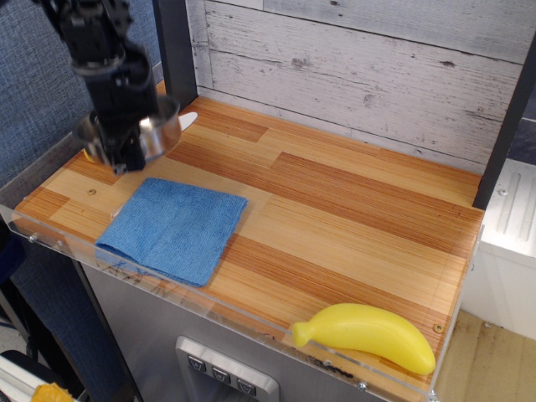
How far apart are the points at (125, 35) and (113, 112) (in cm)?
6.0
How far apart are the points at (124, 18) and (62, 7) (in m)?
0.042
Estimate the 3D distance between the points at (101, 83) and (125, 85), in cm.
1.7
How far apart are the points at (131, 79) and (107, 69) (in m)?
0.020
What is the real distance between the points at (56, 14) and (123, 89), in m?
0.066
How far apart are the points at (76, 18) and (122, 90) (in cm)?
6.0
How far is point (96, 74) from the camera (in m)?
0.360
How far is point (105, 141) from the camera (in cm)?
37.8
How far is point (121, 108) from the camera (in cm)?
39.3
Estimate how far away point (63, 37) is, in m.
0.359
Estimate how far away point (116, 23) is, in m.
0.348
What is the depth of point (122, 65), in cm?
36.7
